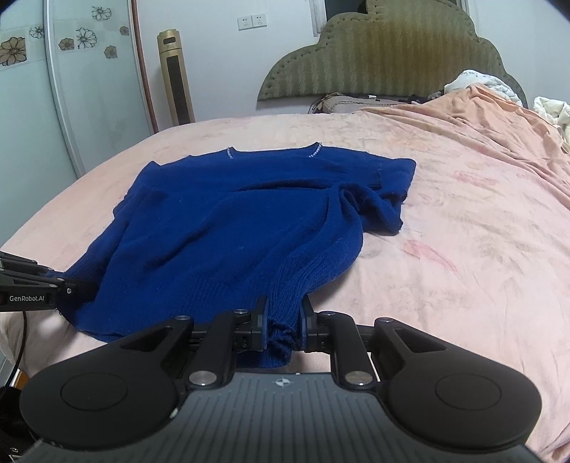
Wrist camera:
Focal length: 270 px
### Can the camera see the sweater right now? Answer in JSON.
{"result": true}

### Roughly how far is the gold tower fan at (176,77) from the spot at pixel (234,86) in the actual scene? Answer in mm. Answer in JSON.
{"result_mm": 383}

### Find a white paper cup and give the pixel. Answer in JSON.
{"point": null}

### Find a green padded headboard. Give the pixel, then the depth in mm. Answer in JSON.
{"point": [384, 57], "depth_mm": 1214}

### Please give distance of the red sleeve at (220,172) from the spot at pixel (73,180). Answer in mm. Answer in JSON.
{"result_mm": null}

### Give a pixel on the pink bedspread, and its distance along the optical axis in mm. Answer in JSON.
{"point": [462, 221], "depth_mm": 248}

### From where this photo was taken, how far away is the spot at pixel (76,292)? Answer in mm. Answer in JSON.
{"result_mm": 165}

